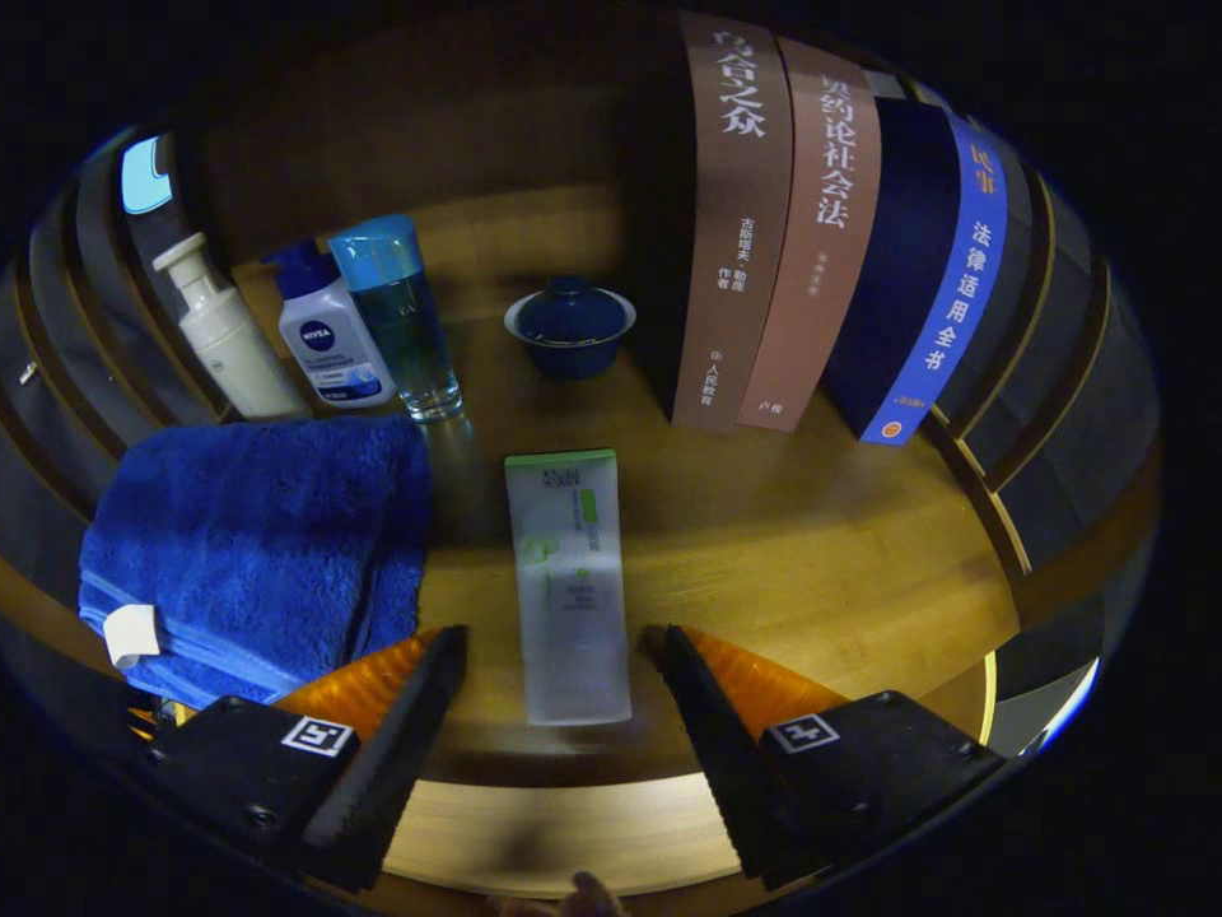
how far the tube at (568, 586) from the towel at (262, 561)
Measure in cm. About 12.1 cm.
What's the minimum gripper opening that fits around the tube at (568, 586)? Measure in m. Looks like 0.044 m.
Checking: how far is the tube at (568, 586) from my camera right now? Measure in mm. Somewhere near 166 mm.
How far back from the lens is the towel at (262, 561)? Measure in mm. Roughly 118 mm.
